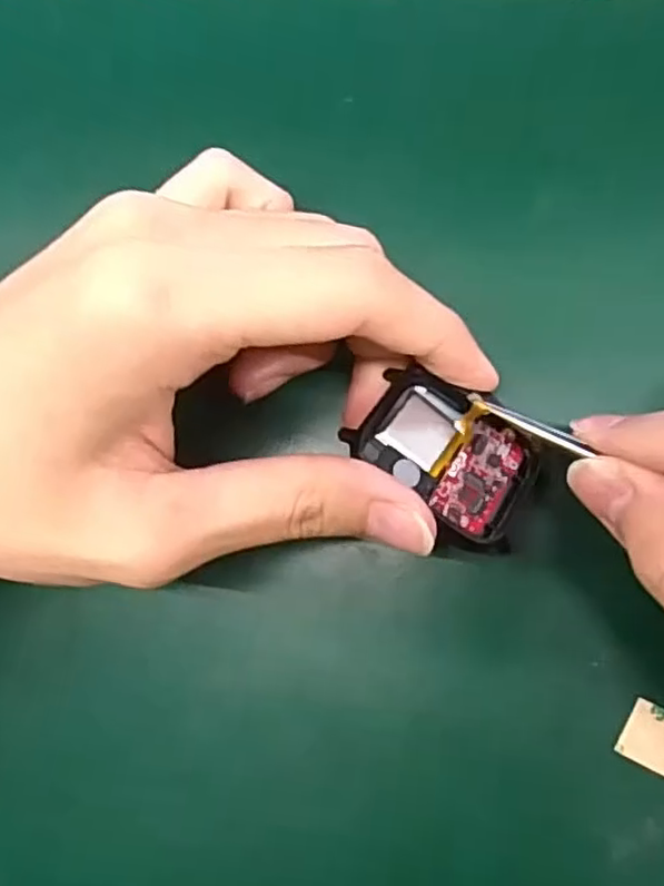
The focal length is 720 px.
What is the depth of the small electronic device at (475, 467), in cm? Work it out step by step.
Opposite edges: (342, 427), (499, 552)
True span ≈ 5.0 cm
Span in the image = √((499 - 342)² + (552 - 427)²) = 201 px
Distance = focal length × true span / span in the image = 720 × 5.0 / 201 = 17.9 cm
